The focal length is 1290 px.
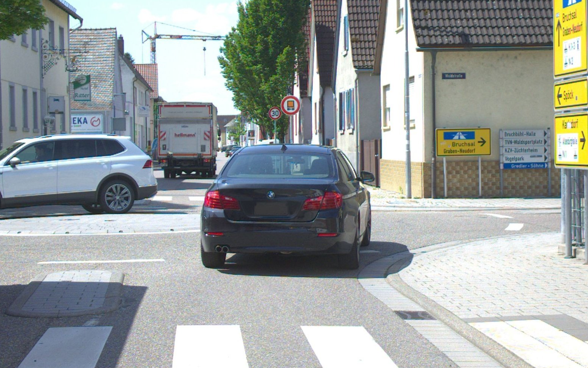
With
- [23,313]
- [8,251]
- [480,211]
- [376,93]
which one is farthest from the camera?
[376,93]

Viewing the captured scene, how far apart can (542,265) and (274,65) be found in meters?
44.9

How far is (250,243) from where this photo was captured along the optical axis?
46.8ft

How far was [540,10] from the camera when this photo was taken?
3319cm

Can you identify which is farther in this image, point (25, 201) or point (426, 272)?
point (25, 201)

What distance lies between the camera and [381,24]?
47.3 meters

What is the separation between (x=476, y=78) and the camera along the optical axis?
3251cm

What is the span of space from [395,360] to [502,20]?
24.8m

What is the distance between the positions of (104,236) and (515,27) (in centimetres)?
1606

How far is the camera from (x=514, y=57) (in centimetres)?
3252

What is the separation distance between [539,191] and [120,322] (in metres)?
23.0

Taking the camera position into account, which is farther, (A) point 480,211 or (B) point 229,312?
(A) point 480,211

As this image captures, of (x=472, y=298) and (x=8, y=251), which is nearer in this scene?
(x=472, y=298)

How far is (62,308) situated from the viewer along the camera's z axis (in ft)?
37.9

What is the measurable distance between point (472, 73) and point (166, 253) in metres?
16.6

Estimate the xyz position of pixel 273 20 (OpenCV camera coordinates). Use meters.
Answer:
(-0.96, -7.58, 60.47)

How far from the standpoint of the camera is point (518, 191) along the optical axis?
3257cm

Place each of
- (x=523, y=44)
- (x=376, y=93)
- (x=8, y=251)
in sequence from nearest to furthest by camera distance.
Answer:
1. (x=8, y=251)
2. (x=523, y=44)
3. (x=376, y=93)

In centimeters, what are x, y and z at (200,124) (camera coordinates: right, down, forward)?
(-432, -274, 5983)

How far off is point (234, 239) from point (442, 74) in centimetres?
1911

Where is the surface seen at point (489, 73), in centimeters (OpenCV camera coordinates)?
(490, -275, 3249)

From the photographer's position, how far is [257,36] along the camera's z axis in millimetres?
59400

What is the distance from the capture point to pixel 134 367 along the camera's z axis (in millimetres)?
8637
